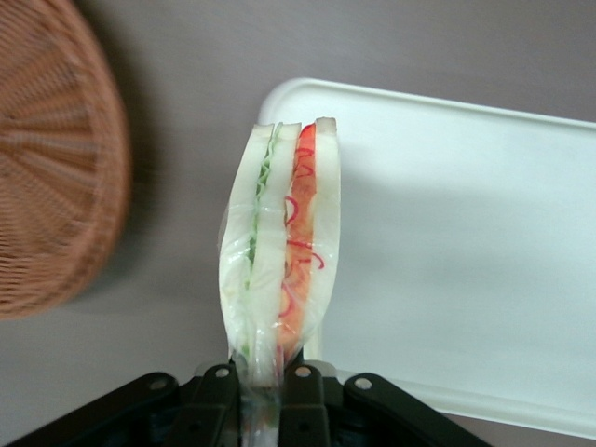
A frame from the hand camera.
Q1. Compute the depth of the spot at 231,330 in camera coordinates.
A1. 0.139 meters

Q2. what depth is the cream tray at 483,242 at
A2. 0.289 meters

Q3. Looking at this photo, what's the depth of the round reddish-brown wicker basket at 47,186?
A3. 0.295 meters

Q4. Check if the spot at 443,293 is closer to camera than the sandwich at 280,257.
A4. no

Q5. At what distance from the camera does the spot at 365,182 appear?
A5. 0.283 meters

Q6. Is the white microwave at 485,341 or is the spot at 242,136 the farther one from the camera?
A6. not found

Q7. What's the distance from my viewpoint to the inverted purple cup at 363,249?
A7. inverted purple cup not visible

